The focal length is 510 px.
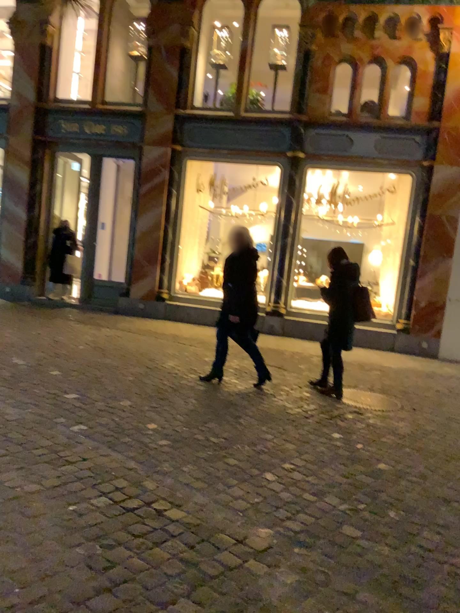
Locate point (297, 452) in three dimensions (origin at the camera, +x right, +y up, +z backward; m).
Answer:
(0.46, -1.02, -3.41)

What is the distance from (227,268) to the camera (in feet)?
15.8

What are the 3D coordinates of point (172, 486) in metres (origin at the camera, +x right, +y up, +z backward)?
(-0.31, -1.02, -2.78)

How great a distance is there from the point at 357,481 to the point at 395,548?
66 centimetres

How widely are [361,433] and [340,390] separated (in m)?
1.08

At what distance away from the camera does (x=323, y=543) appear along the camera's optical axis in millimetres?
2375

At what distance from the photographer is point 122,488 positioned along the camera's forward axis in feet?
8.76

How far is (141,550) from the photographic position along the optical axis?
7.02 ft

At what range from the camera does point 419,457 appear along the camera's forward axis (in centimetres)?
354

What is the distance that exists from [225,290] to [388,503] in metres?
2.50

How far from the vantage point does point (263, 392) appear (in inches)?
187

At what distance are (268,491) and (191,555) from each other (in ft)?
2.54

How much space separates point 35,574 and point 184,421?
1.95 meters

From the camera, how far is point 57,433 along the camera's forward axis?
3.32m

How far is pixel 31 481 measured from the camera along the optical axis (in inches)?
104

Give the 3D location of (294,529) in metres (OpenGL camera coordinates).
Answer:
(0.32, -1.11, -2.47)

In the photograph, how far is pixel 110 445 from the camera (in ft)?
10.6
